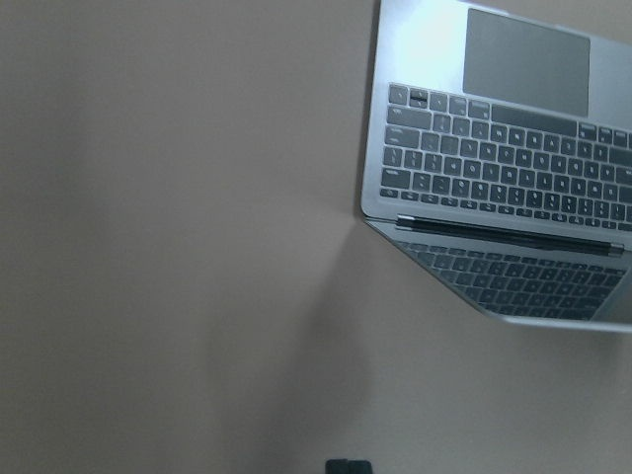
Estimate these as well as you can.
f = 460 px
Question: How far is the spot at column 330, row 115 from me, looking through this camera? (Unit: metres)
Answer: 0.395 metres

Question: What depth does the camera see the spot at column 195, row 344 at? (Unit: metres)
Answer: 0.358 metres

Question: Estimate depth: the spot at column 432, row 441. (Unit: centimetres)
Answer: 39.8 centimetres

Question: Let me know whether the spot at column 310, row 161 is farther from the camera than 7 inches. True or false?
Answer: true

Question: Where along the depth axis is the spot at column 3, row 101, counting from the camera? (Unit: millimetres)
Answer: 338 millimetres

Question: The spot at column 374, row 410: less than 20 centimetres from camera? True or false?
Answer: false

